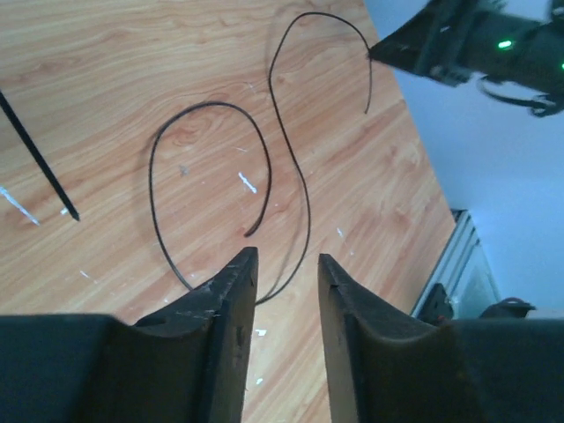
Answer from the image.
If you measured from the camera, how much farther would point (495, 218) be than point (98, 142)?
431 mm
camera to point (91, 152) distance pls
250 mm
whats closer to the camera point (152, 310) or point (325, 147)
point (152, 310)
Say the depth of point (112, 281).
248 mm
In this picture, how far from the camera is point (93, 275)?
240 mm
